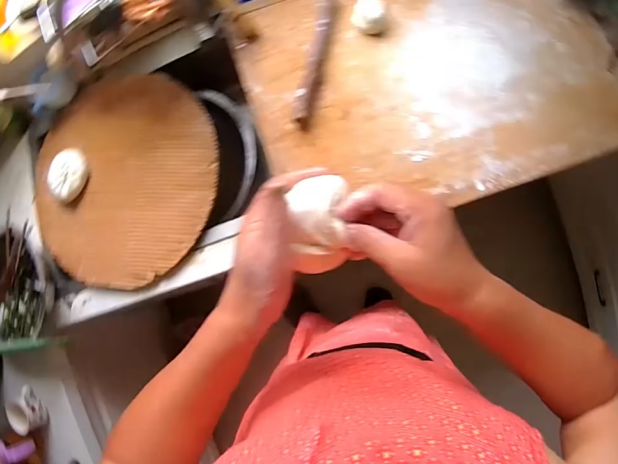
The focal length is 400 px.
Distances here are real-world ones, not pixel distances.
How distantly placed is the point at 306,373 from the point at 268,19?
0.594 m

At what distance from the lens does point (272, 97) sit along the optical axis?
645 mm

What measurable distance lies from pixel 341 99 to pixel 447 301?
1.407ft

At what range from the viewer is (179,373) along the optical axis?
318mm

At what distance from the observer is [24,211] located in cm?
73.3

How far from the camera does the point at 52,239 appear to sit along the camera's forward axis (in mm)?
708

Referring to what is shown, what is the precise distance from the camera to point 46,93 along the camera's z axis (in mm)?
644

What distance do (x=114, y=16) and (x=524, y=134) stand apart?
28.98 inches

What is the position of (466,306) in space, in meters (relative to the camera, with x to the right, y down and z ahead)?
(0.129, 0.059, 0.300)

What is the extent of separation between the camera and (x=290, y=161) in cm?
64.0

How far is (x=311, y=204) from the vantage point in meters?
0.331

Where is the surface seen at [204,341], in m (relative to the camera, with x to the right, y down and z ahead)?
(-0.089, 0.095, 0.326)

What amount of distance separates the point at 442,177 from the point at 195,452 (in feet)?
1.686

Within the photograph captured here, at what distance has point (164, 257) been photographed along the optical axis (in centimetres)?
66.8

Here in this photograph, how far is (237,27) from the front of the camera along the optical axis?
0.631 meters

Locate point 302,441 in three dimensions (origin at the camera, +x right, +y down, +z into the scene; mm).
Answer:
(-2, 158, 270)
